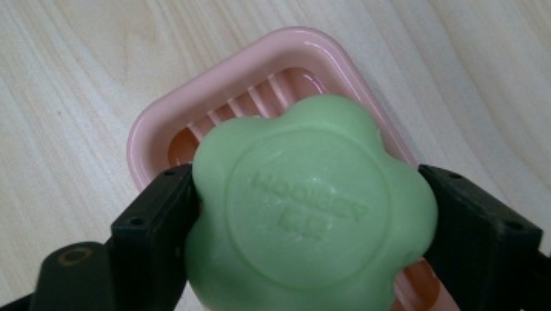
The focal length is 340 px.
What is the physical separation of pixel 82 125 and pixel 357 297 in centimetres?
13.9

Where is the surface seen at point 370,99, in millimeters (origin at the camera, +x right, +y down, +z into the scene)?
(32, -19, 112)

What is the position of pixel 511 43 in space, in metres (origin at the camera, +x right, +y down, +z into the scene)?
(0.099, -0.047, 0.141)

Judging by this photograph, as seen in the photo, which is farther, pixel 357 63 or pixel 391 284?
pixel 357 63

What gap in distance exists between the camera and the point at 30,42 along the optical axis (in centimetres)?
15.3

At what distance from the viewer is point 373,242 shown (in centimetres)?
7.0

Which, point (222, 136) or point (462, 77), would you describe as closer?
point (222, 136)

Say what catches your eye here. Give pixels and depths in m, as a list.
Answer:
- green flower-shaped soap [310, 222]: 0.071 m
- pink soap dish [171, 120]: 0.116 m

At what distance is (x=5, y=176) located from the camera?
15.0 centimetres

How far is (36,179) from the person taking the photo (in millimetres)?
150

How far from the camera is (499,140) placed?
0.139 meters

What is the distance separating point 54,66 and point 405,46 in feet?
0.515

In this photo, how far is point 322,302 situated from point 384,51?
0.366 ft

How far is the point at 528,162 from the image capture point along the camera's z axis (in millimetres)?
138

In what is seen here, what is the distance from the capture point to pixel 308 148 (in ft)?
0.238

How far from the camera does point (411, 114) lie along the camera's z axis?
0.465ft

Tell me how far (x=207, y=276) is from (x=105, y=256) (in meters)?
0.022
